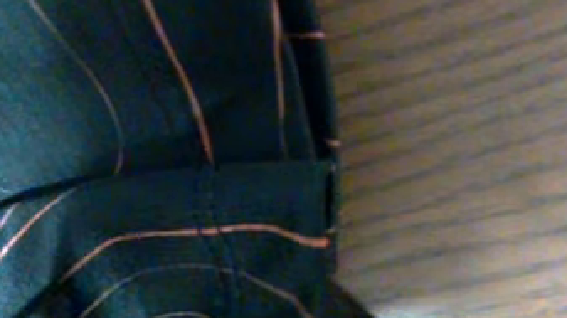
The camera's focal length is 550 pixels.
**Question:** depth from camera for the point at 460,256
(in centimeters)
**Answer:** 9.9

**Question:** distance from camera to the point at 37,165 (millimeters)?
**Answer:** 85

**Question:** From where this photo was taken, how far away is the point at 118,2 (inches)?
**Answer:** 3.1

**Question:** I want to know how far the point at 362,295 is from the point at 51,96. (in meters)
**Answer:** 0.063

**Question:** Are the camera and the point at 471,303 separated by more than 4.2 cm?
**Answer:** yes

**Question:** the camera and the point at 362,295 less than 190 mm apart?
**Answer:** yes

